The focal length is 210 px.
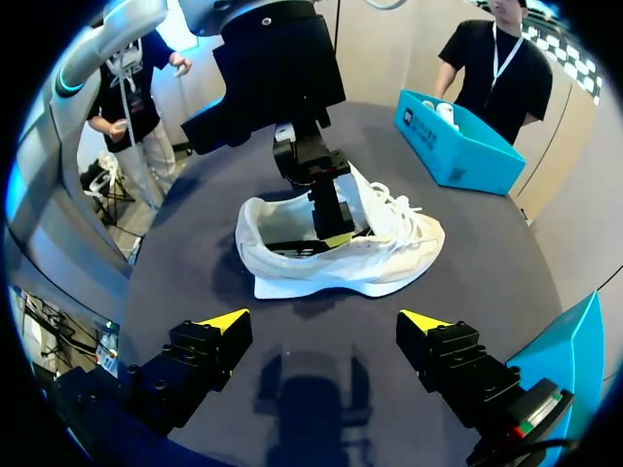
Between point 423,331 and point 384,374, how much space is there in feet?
0.579

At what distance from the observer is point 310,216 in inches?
9.88

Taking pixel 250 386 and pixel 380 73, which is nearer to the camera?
pixel 250 386

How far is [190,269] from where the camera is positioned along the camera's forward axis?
10.57 inches

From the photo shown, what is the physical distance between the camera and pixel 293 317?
24.4 cm

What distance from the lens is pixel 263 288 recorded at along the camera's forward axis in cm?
25.0

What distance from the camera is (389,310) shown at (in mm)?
254

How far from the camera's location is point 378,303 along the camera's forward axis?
0.260 metres

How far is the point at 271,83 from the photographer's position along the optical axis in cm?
8.9

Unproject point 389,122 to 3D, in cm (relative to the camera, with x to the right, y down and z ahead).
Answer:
(23.4, -42.4, 62.9)

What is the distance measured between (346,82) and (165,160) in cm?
141.3

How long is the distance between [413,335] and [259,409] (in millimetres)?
210

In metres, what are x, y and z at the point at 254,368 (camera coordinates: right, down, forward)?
(-0.085, 0.155, 0.201)

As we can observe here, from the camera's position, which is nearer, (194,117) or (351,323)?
(194,117)

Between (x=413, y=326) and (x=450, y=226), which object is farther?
(x=450, y=226)

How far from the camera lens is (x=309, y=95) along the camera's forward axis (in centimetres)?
9.8

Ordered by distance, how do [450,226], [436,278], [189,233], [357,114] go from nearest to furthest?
[436,278], [189,233], [450,226], [357,114]

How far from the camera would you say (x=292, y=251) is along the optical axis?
0.255m

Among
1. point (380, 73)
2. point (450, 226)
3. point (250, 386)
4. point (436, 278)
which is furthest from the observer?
point (380, 73)

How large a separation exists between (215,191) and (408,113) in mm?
577

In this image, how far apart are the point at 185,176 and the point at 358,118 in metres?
0.579

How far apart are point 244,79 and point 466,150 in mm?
446

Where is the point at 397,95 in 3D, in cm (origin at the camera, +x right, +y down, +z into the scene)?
(62.1, -123.2, 136.5)
